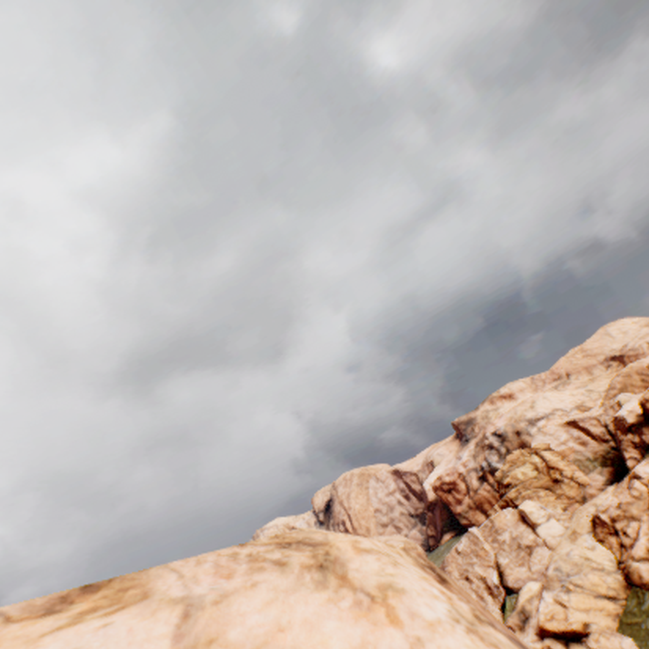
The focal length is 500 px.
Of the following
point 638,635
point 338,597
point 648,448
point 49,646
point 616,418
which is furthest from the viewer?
point 616,418

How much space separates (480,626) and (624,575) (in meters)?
34.6

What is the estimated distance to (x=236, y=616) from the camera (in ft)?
13.6

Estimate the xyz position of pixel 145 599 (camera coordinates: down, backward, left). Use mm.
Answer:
(2540, -4287, 1646)

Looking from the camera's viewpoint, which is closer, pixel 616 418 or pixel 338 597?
pixel 338 597

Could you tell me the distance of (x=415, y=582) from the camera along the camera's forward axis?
4985 millimetres

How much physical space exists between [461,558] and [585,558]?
10.8m

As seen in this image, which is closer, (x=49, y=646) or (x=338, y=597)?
(x=49, y=646)

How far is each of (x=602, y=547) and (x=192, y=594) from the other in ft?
129

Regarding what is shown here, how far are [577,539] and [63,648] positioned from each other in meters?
42.0

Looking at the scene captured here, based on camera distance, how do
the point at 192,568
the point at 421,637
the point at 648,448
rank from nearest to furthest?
the point at 421,637 < the point at 192,568 < the point at 648,448

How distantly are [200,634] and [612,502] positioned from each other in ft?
131

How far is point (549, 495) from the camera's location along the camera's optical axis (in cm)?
4300

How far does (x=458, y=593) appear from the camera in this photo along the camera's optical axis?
17.7 feet

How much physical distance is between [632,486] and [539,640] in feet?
40.8

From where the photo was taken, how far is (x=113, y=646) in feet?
12.0

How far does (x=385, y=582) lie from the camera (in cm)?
486

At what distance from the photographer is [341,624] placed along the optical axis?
13.7ft

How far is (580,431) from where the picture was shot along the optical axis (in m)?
44.7

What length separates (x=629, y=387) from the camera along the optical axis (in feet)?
141

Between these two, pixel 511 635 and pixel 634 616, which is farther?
pixel 634 616

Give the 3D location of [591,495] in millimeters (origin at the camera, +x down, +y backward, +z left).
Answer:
(14741, -41642, -22473)

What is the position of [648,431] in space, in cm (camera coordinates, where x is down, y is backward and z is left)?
(813, -3688, -2366)
